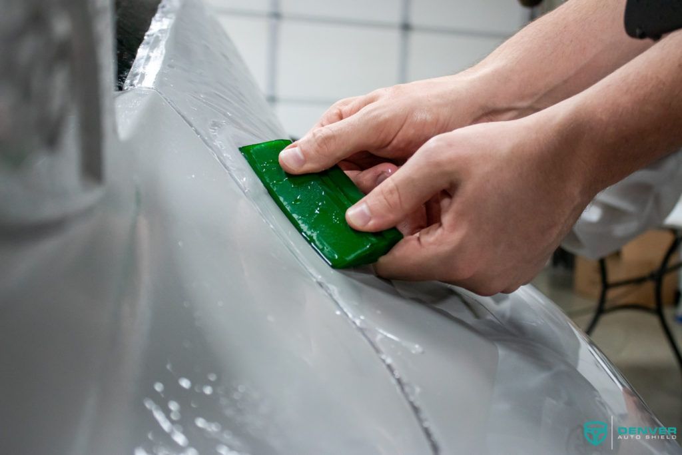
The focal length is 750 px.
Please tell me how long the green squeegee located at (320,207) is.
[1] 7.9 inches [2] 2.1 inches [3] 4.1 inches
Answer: 3
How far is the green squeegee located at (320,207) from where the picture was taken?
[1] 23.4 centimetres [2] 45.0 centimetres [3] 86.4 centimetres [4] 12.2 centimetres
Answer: 2
